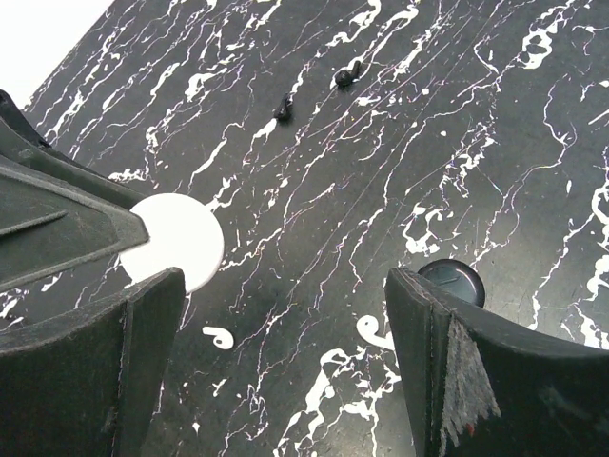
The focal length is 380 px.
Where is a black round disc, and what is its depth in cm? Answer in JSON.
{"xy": [451, 275], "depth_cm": 25.9}
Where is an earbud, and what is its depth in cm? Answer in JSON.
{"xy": [223, 342], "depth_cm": 31.1}
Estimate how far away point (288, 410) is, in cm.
27.9
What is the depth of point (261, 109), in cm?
39.1
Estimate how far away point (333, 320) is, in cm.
29.2
